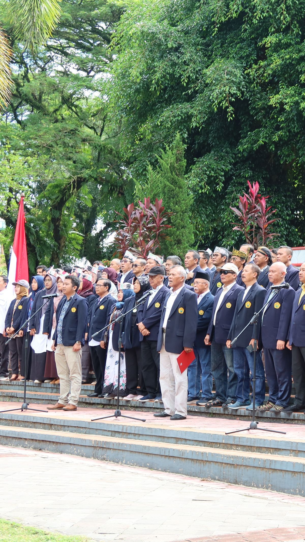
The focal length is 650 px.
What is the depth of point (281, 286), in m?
7.758
